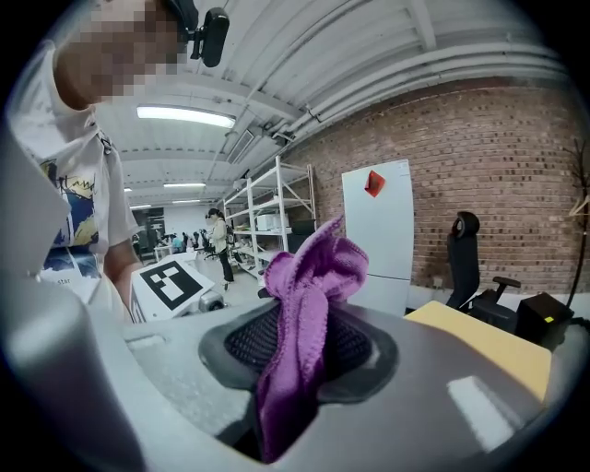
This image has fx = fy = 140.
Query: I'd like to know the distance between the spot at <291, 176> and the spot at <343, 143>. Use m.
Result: 0.896 m
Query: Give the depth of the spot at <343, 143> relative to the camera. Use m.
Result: 1.602 m
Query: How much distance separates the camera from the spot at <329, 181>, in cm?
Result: 185.1 cm
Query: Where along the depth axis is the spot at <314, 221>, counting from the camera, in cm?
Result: 141.0 cm
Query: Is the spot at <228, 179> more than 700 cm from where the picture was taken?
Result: No
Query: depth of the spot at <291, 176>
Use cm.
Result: 208.4 cm
